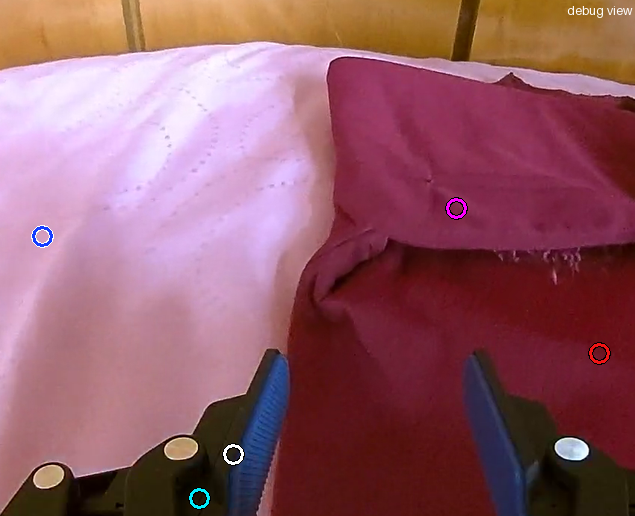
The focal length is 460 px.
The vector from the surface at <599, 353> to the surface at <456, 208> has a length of 10.0 centimeters.
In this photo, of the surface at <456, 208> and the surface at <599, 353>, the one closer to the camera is the surface at <599, 353>.
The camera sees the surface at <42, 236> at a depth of 24.1 centimeters.
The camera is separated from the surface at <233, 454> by 7.9 centimeters.
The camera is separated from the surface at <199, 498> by 7.0 centimeters.
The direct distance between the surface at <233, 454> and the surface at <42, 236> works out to 22.7 centimeters.
